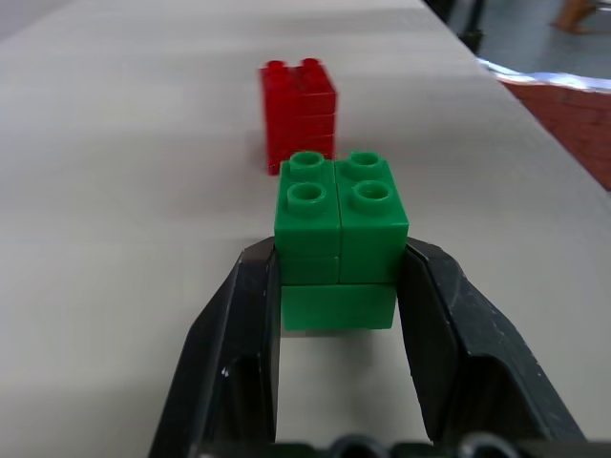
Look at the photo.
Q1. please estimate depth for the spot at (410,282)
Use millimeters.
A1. 89 mm

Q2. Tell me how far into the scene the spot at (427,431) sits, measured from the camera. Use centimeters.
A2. 8.5 cm

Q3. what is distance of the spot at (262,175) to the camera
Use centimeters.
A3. 16.9 cm

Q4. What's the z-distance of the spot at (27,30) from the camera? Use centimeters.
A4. 33.5 cm

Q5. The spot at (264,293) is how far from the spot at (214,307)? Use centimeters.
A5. 1.0 cm

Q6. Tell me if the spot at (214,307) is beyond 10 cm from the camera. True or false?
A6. false

